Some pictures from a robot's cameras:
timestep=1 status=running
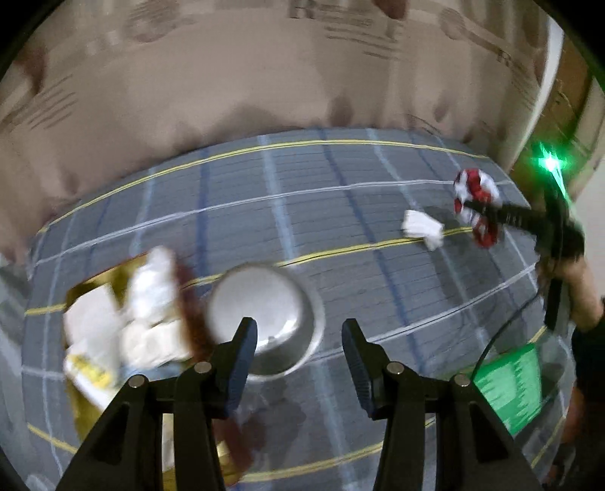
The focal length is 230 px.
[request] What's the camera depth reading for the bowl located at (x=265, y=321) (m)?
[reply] 0.189
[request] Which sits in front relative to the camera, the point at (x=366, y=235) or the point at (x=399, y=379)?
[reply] point at (x=399, y=379)
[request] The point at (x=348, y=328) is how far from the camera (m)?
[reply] 0.108
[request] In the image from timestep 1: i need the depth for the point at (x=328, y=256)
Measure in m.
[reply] 0.270
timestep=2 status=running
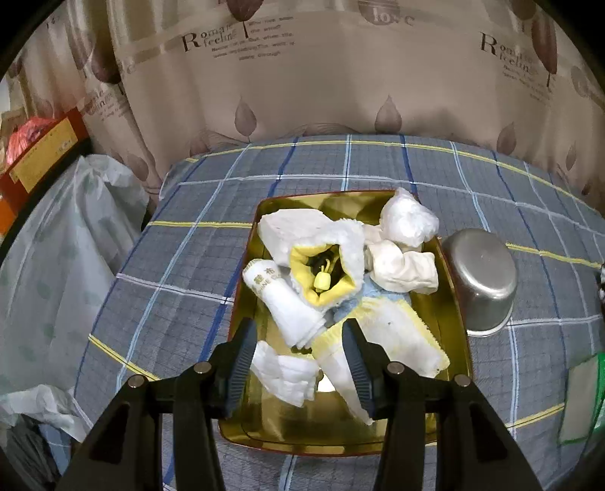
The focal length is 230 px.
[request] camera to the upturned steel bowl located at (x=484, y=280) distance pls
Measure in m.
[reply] 0.159
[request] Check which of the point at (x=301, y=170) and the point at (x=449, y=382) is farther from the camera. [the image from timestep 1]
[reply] point at (x=301, y=170)
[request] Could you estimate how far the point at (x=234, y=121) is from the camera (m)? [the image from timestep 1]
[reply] 0.326
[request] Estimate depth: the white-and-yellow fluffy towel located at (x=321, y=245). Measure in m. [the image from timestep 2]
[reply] 0.152
